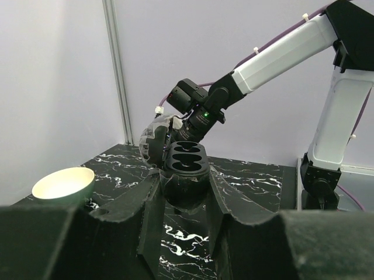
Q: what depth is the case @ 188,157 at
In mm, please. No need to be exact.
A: Estimated at 138 mm.
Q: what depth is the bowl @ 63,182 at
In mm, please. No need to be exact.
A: Estimated at 651 mm.
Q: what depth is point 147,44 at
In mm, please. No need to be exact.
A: Estimated at 875 mm.
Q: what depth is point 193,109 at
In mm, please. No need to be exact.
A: Estimated at 497 mm.
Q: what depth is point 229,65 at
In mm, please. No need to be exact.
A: Estimated at 785 mm.
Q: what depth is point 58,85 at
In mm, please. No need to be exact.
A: Estimated at 738 mm.
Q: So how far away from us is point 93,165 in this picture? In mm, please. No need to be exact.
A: I'd estimate 852 mm.
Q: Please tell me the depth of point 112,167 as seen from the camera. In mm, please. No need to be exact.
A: 829 mm or so.
